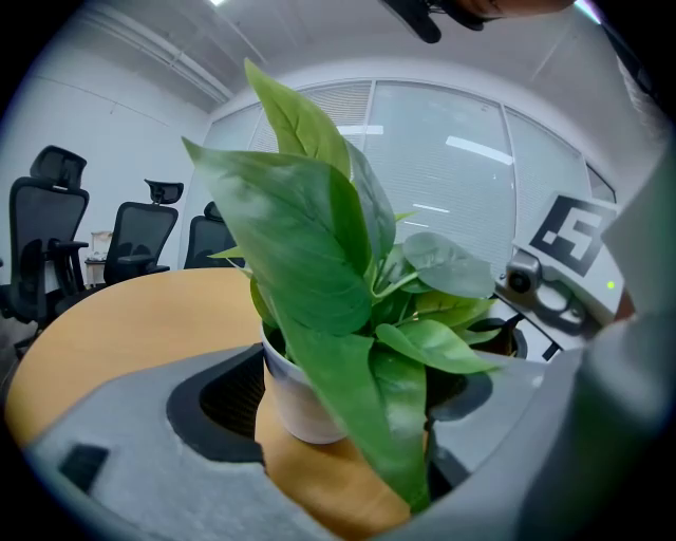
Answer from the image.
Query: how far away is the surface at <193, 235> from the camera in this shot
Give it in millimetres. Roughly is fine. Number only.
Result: 949
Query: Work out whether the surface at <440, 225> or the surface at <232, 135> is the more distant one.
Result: surface at <232, 135>
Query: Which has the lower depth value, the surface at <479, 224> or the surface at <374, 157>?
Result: surface at <479, 224>
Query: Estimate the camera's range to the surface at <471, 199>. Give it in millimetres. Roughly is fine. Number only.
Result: 791
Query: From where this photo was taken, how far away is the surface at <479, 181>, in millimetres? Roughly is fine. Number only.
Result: 766
